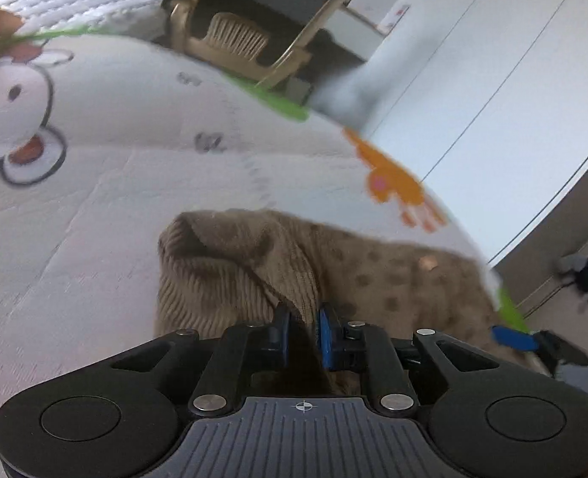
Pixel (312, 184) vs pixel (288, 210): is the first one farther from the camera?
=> yes
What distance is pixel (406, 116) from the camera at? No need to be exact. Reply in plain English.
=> Somewhere near 110cm.
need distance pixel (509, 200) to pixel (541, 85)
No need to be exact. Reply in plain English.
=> Around 37cm.
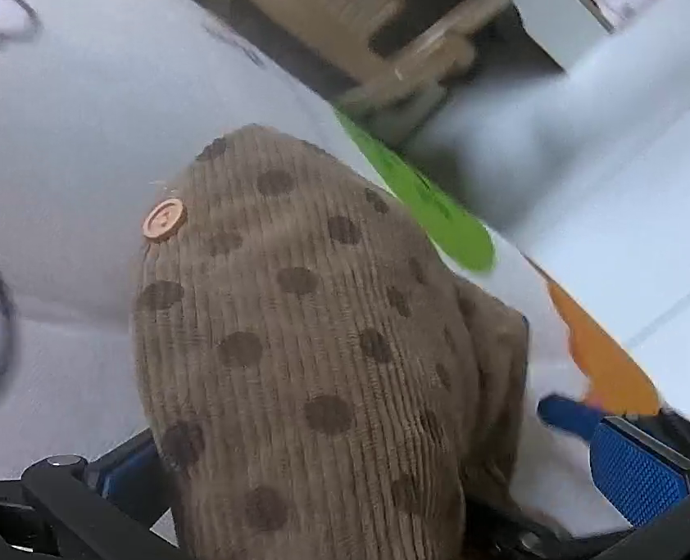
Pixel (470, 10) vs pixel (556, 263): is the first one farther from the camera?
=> no
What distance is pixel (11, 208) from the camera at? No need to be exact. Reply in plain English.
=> Somewhere near 19cm.
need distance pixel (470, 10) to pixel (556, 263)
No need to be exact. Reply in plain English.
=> Around 55cm.
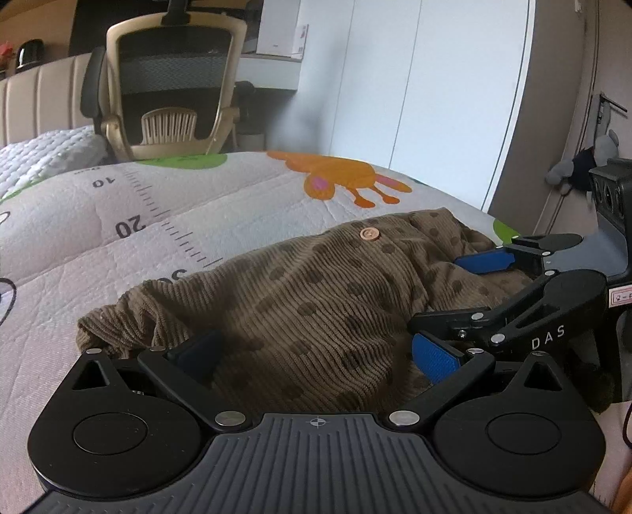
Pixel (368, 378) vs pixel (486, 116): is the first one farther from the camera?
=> no
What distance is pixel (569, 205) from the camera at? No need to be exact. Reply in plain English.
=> Somewhere near 82cm.
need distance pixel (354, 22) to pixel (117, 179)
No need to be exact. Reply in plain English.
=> Around 111cm.
